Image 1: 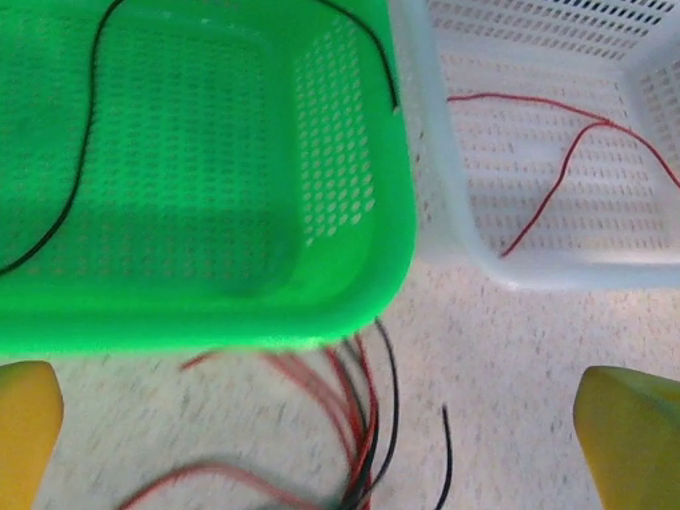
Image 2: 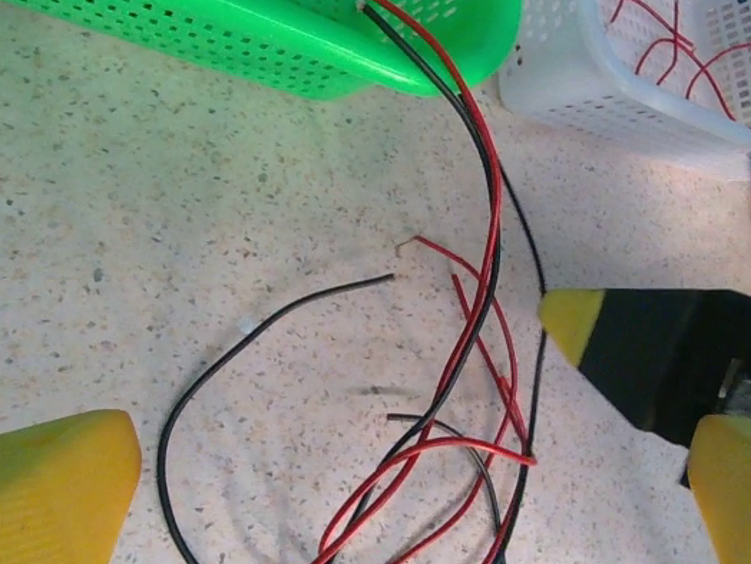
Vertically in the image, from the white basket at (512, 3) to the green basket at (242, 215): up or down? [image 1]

down

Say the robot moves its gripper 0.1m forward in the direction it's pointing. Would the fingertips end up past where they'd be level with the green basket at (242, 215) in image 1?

no

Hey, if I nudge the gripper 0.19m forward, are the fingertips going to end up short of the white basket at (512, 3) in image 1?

yes

